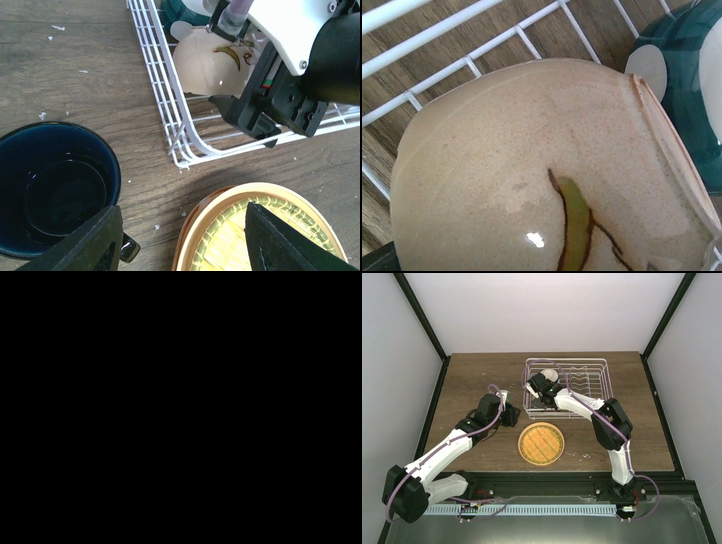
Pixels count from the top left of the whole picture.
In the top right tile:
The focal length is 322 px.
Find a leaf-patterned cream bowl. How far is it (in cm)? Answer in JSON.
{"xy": [507, 178], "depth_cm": 6.6}
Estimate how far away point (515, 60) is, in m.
0.168
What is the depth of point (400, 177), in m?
0.071
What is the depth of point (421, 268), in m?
0.067
